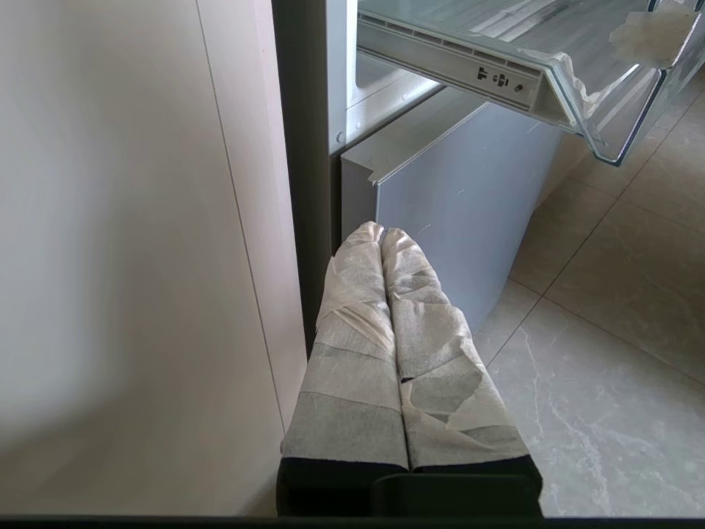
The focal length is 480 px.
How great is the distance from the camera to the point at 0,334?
28.5 cm

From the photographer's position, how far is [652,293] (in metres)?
1.36

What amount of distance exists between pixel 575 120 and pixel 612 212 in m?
1.37

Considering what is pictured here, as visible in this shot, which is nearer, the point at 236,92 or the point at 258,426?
the point at 236,92

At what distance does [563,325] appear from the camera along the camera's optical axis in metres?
1.28

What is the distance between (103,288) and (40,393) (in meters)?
0.09

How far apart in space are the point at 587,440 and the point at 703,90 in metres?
1.81

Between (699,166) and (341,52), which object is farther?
(699,166)

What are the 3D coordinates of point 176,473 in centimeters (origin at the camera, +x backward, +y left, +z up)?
(-53.7, 20.2, -24.0)

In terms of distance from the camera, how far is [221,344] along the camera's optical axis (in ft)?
1.62

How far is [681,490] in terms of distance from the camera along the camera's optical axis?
3.331ft

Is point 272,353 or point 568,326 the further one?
point 568,326

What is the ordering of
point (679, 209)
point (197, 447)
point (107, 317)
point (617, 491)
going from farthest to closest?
point (679, 209) > point (617, 491) > point (197, 447) > point (107, 317)

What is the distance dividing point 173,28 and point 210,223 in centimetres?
15.4

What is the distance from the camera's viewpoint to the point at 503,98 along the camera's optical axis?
0.40 m

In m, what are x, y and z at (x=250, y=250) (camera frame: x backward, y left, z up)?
(-0.462, 0.100, 0.014)

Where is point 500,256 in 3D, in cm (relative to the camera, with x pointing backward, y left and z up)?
(-100.8, -30.8, 1.7)

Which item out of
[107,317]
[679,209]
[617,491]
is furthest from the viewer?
[679,209]

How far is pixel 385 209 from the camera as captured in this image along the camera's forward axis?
18.58 inches

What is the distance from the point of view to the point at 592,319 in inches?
51.16

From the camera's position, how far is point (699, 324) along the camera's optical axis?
1298mm

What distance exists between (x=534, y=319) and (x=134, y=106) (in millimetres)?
1205

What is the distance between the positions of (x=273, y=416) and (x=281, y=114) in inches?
17.79
